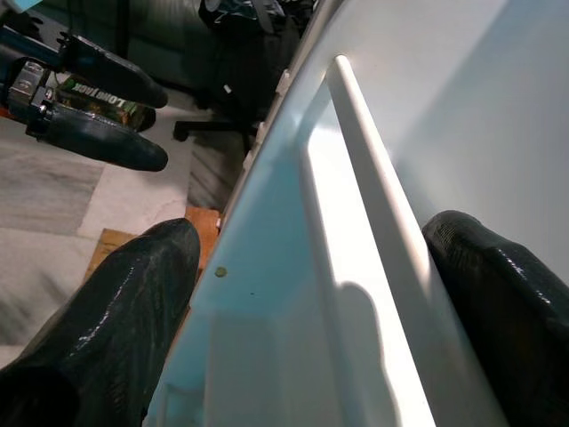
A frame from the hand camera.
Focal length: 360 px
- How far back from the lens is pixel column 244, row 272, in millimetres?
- around 295 millimetres
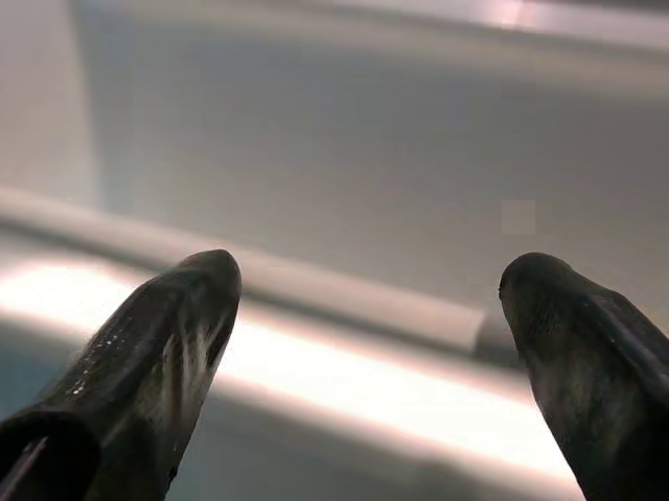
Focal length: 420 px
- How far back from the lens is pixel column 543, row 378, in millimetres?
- around 81 millimetres
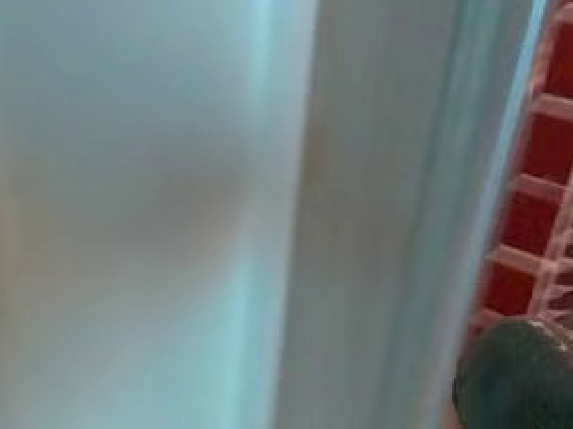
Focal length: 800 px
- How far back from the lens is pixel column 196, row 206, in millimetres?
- around 131 millimetres
